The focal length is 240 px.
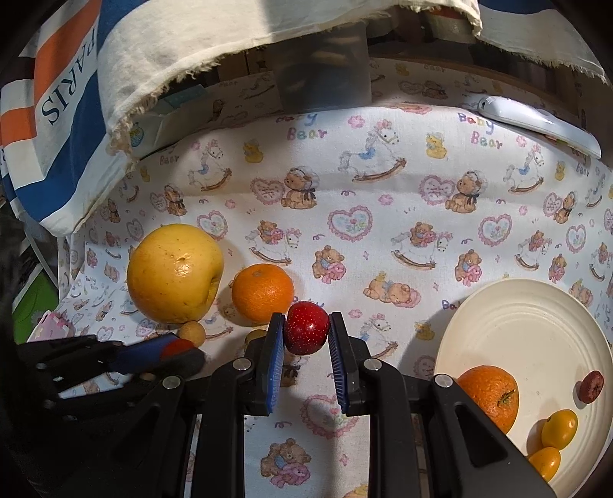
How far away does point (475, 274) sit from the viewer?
0.581 ft

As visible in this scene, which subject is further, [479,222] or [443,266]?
[443,266]

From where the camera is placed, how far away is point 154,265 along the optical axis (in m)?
0.15

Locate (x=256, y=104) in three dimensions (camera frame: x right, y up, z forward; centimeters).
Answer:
(-5.8, 18.0, 22.8)

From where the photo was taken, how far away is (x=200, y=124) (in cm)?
22.6

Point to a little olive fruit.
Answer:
(256, 336)

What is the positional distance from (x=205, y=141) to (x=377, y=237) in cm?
16.5

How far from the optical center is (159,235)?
158mm

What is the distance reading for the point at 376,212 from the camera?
0.18 metres

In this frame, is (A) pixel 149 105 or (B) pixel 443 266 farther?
(B) pixel 443 266

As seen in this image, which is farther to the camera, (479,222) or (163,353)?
(479,222)

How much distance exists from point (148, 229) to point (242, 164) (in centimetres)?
16.5

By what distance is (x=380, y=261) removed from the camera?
19.8cm

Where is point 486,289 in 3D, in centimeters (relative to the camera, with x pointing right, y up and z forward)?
(13.8, -2.4, 14.1)

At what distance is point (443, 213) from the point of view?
0.529 ft

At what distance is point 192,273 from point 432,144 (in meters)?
0.19

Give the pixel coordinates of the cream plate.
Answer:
(536, 326)

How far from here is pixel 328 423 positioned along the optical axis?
4.64 inches

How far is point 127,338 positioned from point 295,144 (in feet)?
0.82
